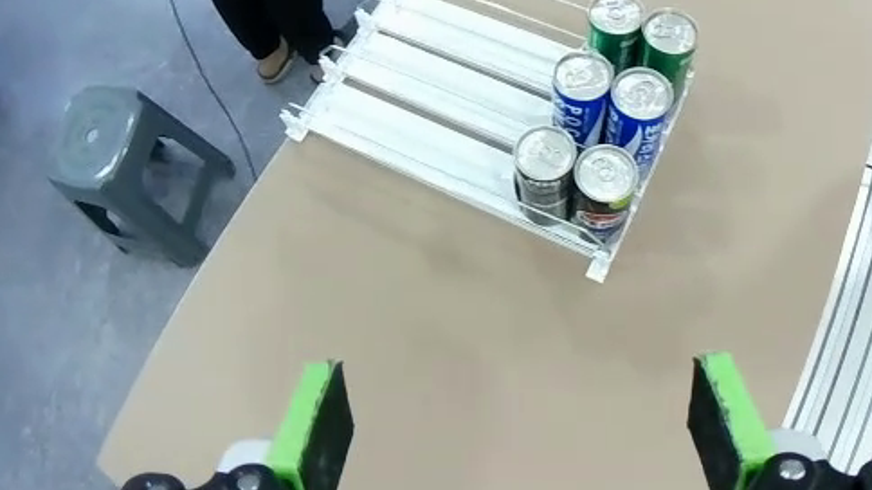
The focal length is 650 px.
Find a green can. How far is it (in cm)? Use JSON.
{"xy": [617, 13], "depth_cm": 57.5}
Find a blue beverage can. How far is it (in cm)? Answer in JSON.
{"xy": [584, 72], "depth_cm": 54.8}
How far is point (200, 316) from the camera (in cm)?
61.1
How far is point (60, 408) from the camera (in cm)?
137.4
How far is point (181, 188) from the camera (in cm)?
163.1
